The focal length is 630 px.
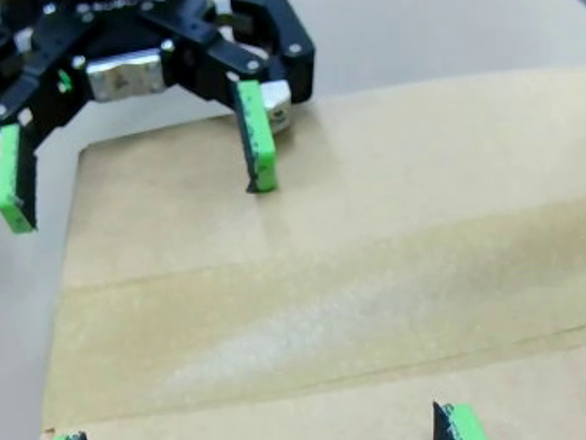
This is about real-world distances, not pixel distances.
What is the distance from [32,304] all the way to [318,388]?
0.24 m

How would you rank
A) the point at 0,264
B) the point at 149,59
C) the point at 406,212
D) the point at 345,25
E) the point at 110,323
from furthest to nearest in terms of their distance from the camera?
the point at 345,25 → the point at 0,264 → the point at 149,59 → the point at 406,212 → the point at 110,323

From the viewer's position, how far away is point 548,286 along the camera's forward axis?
183 millimetres

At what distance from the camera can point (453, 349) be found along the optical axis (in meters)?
0.17

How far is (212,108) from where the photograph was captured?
48.3cm

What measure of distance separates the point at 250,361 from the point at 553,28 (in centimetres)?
50.4

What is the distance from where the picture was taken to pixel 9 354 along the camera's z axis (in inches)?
12.73

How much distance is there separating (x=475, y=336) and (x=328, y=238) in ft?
0.19

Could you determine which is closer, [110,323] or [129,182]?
[110,323]

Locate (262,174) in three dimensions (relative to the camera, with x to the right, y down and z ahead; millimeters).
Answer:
(-10, -16, 214)

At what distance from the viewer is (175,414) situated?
6.36 inches

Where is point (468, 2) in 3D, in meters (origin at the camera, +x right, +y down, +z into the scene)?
(0.177, -0.219, 0.595)

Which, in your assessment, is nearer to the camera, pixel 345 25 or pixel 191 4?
pixel 191 4

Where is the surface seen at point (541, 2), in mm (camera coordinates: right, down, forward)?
(255, -225, 590)

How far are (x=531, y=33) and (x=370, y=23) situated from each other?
14.9 centimetres

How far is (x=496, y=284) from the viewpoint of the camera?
186 mm

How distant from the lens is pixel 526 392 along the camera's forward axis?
0.520ft

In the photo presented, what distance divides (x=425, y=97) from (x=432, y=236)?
82 mm

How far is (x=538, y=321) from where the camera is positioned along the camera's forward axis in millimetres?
174

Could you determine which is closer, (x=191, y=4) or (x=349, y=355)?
(x=349, y=355)

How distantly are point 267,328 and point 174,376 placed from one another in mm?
30

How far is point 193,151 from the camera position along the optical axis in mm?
250

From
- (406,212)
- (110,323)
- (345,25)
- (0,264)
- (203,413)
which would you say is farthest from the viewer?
(345,25)
